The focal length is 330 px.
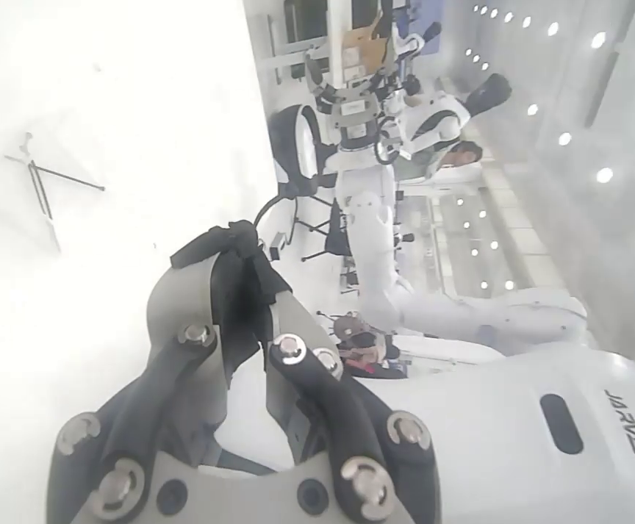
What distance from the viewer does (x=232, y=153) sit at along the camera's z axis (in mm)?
625

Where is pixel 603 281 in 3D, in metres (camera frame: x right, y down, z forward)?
(3.877, 0.268, 5.562)

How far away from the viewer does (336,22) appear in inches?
78.33

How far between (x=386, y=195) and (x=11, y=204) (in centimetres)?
54.3

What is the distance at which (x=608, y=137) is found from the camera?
5.473 m

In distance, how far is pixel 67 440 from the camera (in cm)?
6.2

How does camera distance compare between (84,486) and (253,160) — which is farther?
(253,160)

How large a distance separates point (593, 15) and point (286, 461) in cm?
721.4

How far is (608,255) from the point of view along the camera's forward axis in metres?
5.577

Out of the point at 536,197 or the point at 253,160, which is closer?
the point at 253,160

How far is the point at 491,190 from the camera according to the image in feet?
20.153

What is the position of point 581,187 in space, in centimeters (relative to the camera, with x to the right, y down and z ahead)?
(378.1, -111.8, 582.3)

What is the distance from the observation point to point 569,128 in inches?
231.69

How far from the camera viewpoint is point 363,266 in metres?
0.713

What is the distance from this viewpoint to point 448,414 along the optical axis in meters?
0.471

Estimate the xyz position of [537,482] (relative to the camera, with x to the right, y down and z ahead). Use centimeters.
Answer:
(22.0, 23.0, 39.6)

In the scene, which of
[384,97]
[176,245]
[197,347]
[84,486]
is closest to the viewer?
[84,486]

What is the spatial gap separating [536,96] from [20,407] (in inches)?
292.40

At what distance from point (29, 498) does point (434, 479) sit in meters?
0.366

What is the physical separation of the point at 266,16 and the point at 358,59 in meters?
0.824

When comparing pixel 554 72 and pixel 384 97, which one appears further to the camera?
pixel 554 72

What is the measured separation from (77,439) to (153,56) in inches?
19.02

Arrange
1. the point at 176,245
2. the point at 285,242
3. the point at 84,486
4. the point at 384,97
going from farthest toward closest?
1. the point at 285,242
2. the point at 384,97
3. the point at 176,245
4. the point at 84,486
